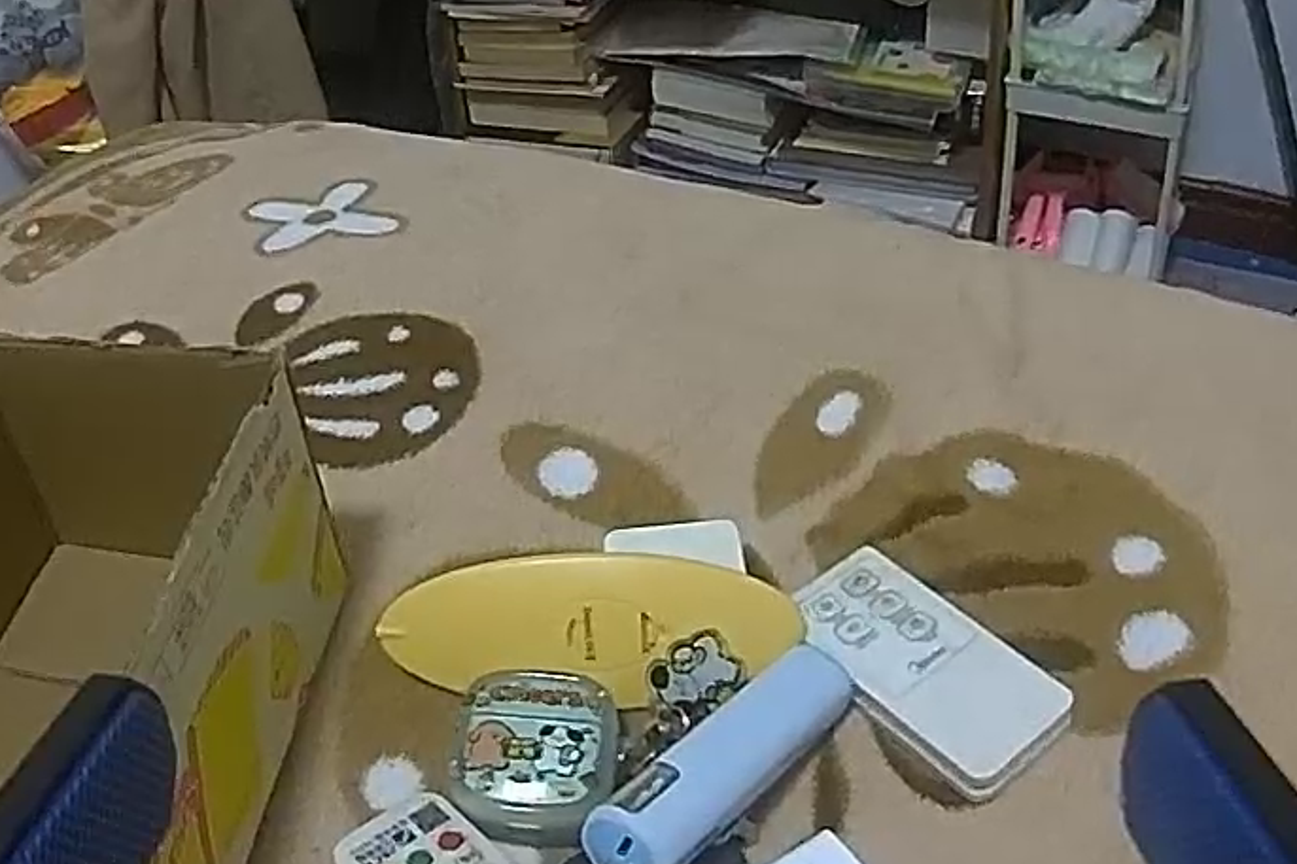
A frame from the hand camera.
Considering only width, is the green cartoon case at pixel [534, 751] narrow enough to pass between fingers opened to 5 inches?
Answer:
yes
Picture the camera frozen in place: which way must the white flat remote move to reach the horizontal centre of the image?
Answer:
left
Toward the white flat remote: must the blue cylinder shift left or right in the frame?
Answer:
right
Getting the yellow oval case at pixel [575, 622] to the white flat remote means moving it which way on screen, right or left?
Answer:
right
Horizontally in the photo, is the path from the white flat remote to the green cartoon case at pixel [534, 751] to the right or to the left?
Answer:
left
